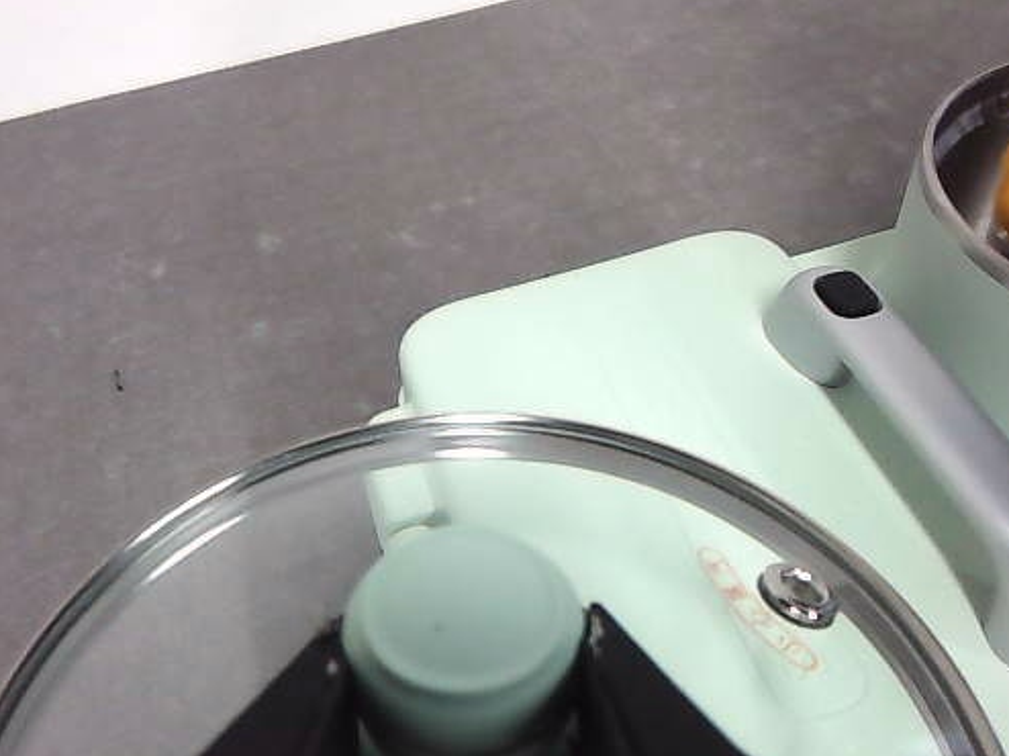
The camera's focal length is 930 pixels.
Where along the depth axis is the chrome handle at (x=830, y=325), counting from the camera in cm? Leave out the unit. 30.1
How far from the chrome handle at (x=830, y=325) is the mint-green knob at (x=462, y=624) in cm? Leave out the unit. 23.0
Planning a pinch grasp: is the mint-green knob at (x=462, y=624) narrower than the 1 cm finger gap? no
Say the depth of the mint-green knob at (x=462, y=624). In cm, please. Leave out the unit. 11.2
